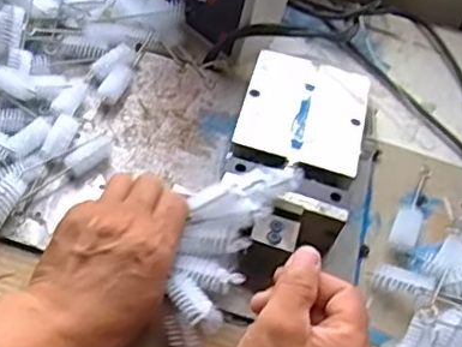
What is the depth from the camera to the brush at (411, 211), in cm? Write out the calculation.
Edges: (424, 167), (399, 255)
Real span across the line of sight: about 7.2 cm
Span in the image = sqrt((424 - 399)^2 + (255 - 167)^2) = 91 px
Focal length: about 670 px
Distance = focal length * real span / span in the image = 670 * 7.2 / 91 = 53.0 cm
